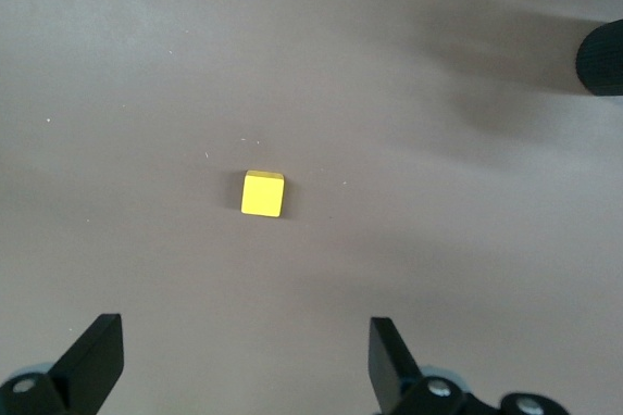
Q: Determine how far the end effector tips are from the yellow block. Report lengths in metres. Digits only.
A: 0.371
